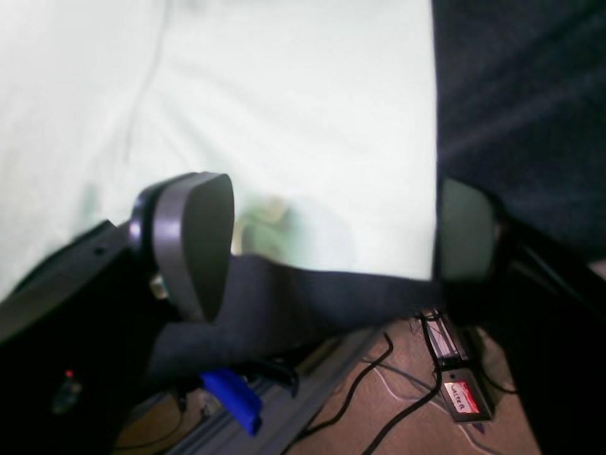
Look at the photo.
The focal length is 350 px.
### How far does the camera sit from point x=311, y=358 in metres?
0.447 m

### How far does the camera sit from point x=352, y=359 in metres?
0.497 m

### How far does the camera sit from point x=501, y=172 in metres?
0.109 m

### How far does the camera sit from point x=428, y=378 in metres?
0.914 m

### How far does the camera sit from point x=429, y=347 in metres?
0.866 m

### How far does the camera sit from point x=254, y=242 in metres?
0.167 m

